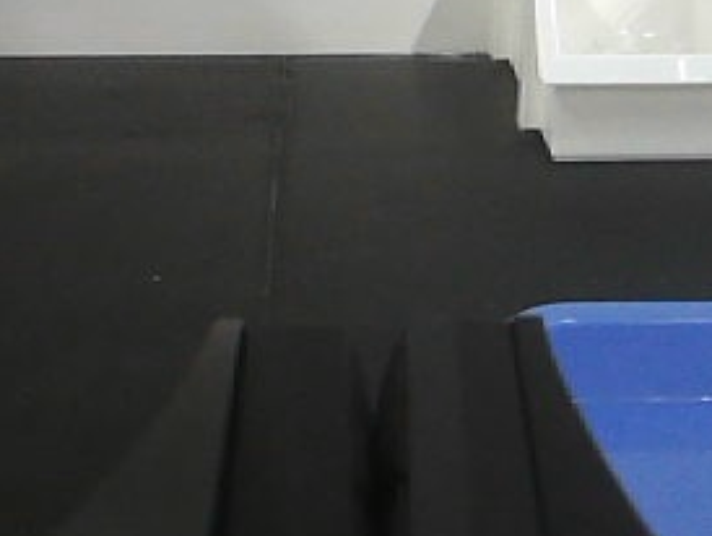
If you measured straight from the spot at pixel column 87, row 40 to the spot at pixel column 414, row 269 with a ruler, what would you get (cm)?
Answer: I'd say 37 cm.
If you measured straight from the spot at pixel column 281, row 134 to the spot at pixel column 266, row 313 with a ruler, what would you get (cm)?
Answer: I'd say 21 cm.
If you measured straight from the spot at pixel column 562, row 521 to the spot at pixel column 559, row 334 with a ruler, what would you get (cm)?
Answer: I'd say 38 cm.
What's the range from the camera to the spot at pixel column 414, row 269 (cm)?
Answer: Looks like 59 cm.
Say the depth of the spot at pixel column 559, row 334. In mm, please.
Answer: Around 461 mm.
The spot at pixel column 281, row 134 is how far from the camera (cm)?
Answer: The camera is 74 cm from the spot at pixel column 281, row 134.
